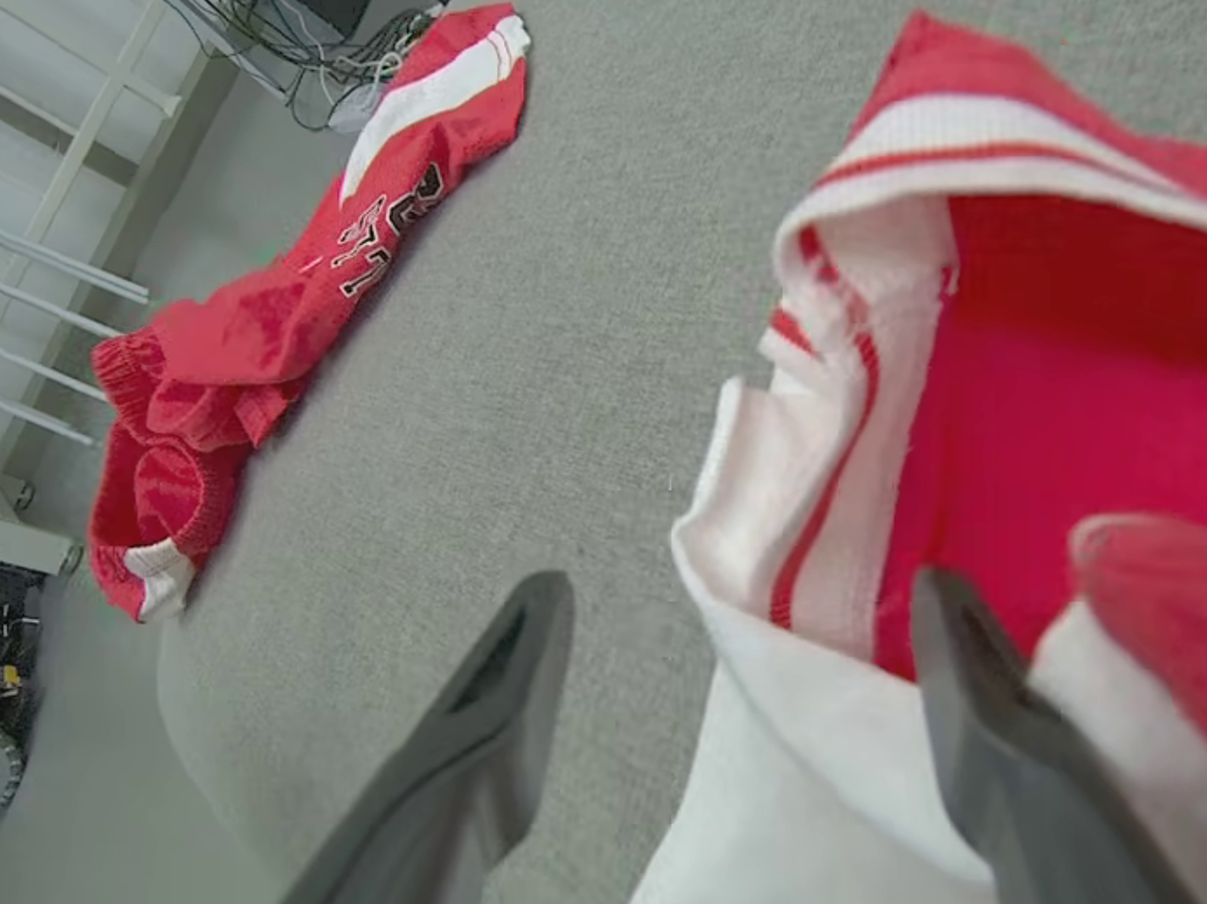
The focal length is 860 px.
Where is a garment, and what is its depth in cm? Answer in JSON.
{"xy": [206, 376], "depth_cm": 34.6}
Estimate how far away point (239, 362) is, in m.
0.346
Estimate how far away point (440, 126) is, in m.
0.320
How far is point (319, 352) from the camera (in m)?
0.351
